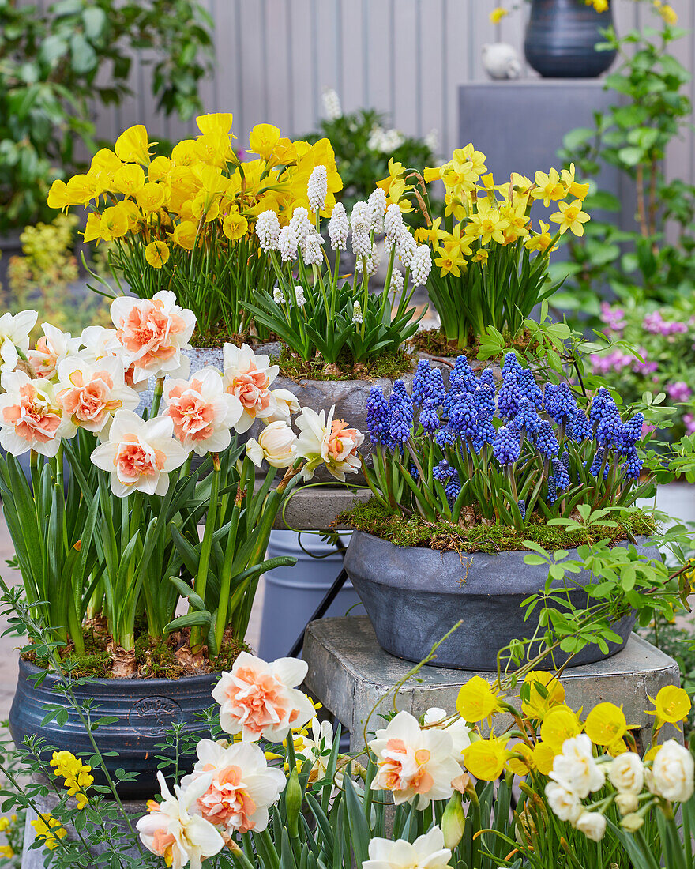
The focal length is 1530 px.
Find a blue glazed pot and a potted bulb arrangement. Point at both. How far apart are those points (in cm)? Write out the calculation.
Blue glazed pot: at (122, 735), depth ≈ 145.0 cm
Potted bulb arrangement: at (497, 516), depth ≈ 146.7 cm
Difference across the image ≈ 41.3 cm
Depth difference = 146.7 − 145.0 = 1.7 cm
Total distance = √(difference across the image² + depth difference²) = √(41.3² + 1.7²) = 41.3 cm
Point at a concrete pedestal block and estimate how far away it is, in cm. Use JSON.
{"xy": [379, 671], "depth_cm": 147.8}
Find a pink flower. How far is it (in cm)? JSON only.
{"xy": [235, 784], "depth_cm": 120.1}
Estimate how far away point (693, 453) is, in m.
1.449
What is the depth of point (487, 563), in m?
1.416
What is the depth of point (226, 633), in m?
1.552
